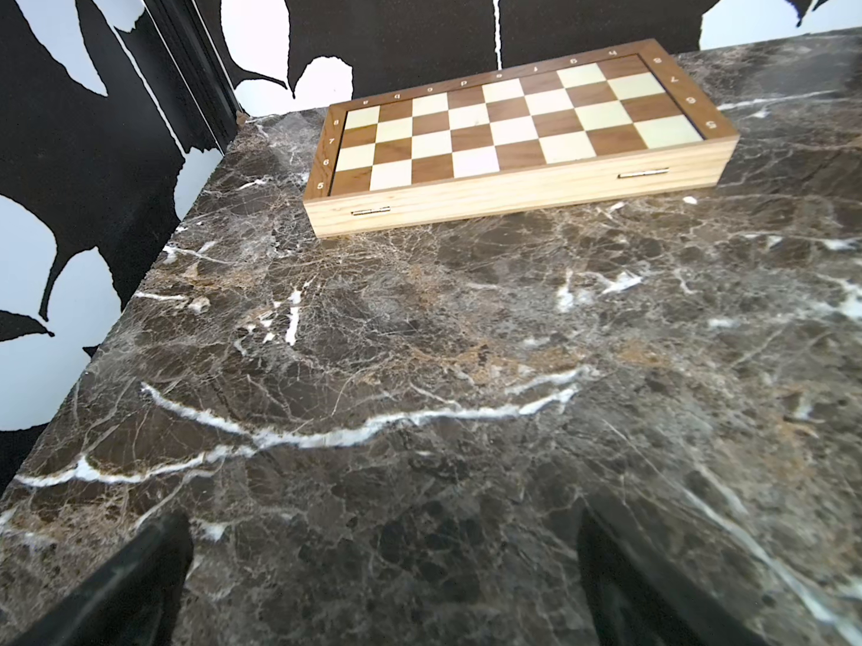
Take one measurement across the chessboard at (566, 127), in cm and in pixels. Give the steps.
Physical span ≈ 23.8 cm
Edge pixels: (315, 161), (715, 108)
Apparent span = √((715 − 315)² + (161 − 108)²) = 403 px
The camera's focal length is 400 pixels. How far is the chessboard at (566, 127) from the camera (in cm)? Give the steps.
Depth = focal length × physical span ÷ apparent span = 400 × 23.8 ÷ 403 = 23.6 cm
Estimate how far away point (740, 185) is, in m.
0.22
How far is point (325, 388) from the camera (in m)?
0.20
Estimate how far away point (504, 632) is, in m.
0.13
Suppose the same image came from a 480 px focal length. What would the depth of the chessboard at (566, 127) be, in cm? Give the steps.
Depth = focal length × physical span ÷ apparent span = 480 × 23.8 ÷ 403 = 28.3 cm
